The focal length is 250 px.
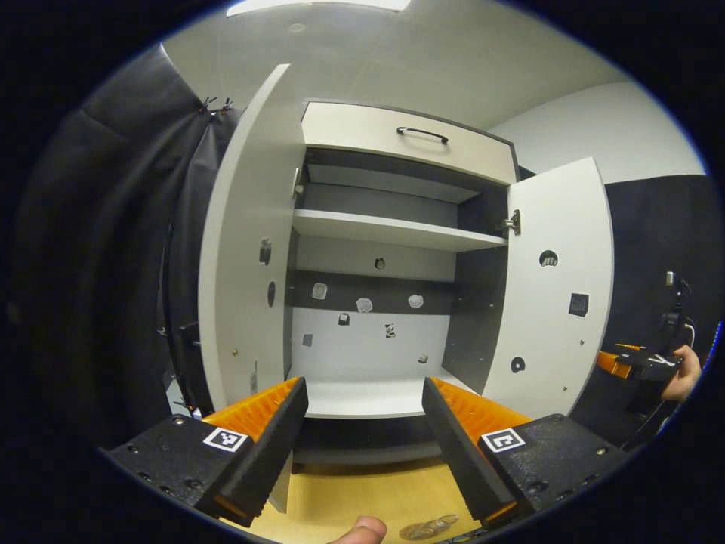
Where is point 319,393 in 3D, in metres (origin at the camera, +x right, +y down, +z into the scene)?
(-0.103, 0.327, 0.503)

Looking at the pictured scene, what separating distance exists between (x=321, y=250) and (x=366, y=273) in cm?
14.9

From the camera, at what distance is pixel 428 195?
0.68 m

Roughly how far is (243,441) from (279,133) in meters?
0.30

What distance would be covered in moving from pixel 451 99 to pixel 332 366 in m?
2.15

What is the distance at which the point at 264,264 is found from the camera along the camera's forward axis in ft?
0.86

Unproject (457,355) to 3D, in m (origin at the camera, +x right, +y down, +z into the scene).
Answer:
(0.279, 0.280, 0.635)

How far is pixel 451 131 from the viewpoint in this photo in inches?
17.10

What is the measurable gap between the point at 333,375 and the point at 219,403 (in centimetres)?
53.9

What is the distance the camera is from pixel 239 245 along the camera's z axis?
0.18 m

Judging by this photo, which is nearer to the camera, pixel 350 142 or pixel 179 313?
pixel 350 142

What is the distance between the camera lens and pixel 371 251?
27.30 inches

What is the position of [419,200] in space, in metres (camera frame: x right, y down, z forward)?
(0.178, -0.254, 0.712)

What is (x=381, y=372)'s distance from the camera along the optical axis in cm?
67.7

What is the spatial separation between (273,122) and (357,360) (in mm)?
682

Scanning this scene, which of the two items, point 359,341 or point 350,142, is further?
point 359,341

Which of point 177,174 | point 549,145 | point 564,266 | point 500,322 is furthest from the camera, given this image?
point 549,145

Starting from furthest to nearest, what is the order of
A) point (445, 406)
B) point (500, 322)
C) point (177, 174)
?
point (177, 174) → point (500, 322) → point (445, 406)

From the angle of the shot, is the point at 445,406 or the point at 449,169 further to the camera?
the point at 449,169

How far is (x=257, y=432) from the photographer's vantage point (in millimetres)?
76

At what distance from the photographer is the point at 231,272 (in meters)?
0.17

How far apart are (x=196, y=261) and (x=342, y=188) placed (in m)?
0.54

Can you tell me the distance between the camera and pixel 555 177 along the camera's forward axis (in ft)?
1.02
